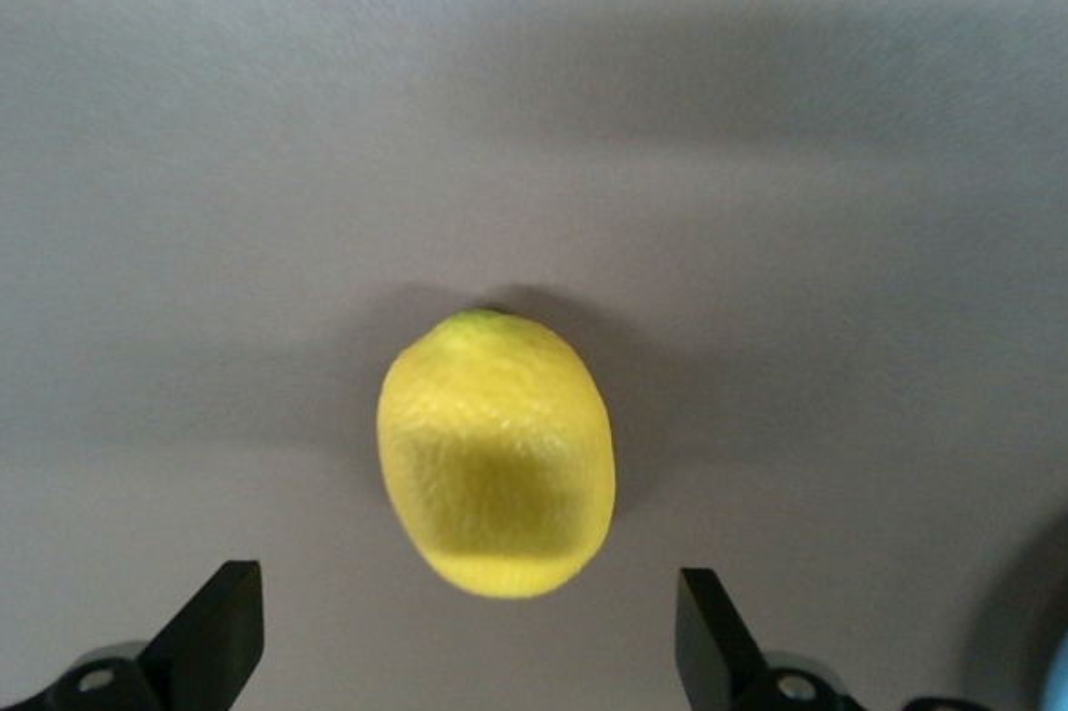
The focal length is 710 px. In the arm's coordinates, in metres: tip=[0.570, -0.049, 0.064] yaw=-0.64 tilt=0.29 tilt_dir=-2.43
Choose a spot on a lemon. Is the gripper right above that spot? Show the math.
Lemon: pixel (499, 453)
Going straight down, the gripper lands at: (475, 571)
Gap right in the image ≈ 0.007 m
Gap up in the image ≈ 0.035 m
Image right, in the arm's axes = (cos(yaw), sin(yaw)) = (cos(-0.64), sin(-0.64)) = (0.802, -0.597)
Image up, in the arm's axes = (-sin(yaw), cos(yaw)) = (0.597, 0.802)
Move = gap right × image right + gap up × image up = 0.007 × (0.802, -0.597) + 0.035 × (0.597, 0.802) = (0.027, 0.024) m
Goal = tip + move = (0.570, -0.049) + (0.027, 0.024) = (0.597, -0.025) m
Length of the move = √(0.027² + 0.024²) = 0.036 m
Lined up (within 0.02 m)? 0.036 ≥ 0.02, so no
